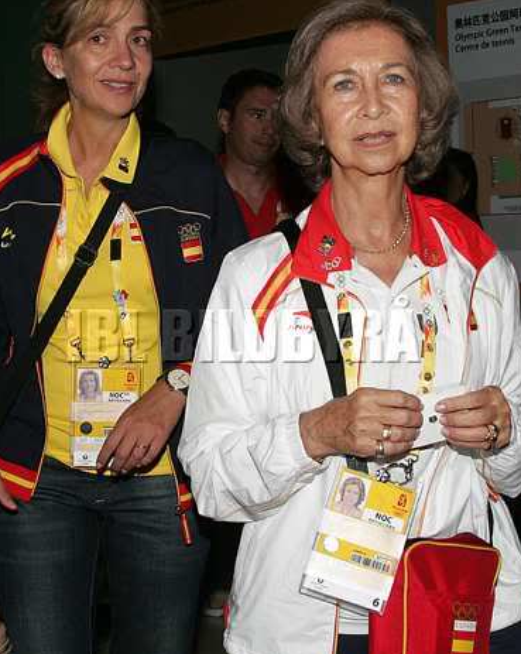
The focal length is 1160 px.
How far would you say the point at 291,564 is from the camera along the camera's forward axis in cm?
205

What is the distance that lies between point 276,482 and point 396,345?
324mm

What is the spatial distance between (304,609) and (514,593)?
399mm

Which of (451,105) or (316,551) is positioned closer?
(316,551)

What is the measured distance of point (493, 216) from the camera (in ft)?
18.6

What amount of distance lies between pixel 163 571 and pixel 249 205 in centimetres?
257

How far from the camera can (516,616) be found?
6.97ft

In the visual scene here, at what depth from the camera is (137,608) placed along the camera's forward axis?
2665mm

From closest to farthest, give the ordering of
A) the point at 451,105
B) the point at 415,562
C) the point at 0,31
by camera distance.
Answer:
the point at 415,562, the point at 451,105, the point at 0,31

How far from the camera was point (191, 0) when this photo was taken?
282 inches

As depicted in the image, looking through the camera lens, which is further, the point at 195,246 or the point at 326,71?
the point at 195,246

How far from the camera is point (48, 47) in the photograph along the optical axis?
2.78m

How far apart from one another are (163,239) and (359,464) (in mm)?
865

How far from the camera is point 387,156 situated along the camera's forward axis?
2200 mm

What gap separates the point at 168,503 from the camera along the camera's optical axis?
262 centimetres

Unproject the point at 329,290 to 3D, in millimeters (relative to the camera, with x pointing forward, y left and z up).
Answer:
(2090, -124, 66)

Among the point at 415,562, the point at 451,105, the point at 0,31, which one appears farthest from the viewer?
the point at 0,31

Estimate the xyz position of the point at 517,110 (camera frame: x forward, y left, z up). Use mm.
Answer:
(5529, -1219, 1024)

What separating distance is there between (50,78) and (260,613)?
1.49m

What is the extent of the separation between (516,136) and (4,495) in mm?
3701

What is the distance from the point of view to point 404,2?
5.92m

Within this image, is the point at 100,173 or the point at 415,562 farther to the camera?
the point at 100,173

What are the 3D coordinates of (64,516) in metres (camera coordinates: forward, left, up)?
(2.61, 0.44, -0.43)
